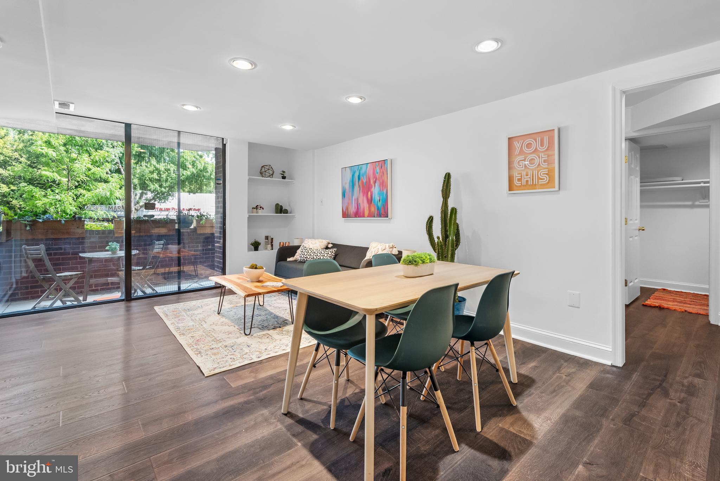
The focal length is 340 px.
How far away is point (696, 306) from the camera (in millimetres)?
4301

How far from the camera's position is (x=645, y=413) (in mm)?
2033

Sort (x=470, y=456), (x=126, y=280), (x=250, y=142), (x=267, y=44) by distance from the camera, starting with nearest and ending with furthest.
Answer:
1. (x=470, y=456)
2. (x=267, y=44)
3. (x=126, y=280)
4. (x=250, y=142)

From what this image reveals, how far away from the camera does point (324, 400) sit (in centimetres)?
221

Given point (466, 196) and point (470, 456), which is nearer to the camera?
point (470, 456)

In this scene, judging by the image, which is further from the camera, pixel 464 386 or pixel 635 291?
pixel 635 291

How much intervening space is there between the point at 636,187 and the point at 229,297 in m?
5.85

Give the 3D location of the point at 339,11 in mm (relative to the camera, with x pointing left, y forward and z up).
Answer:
(116, 1933, 1315)

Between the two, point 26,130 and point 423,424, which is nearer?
point 423,424

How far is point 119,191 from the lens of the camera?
4.53 meters

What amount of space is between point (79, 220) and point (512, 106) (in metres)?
5.26

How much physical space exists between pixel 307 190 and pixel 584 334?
4.67 m

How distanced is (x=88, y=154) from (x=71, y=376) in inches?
122

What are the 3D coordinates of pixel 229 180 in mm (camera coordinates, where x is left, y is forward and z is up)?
(2055, 5309, 943)

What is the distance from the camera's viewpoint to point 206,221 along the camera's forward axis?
5.22 meters

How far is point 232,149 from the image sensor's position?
17.5ft

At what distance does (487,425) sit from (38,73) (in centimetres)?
413

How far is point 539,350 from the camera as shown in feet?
9.94

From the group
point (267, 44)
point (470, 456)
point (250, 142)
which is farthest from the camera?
point (250, 142)

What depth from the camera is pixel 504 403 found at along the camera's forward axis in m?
2.15

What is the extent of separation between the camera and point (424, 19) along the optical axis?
79.7 inches

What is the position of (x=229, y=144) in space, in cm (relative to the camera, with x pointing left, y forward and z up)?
(206, 530, 151)

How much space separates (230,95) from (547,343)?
3.84 m
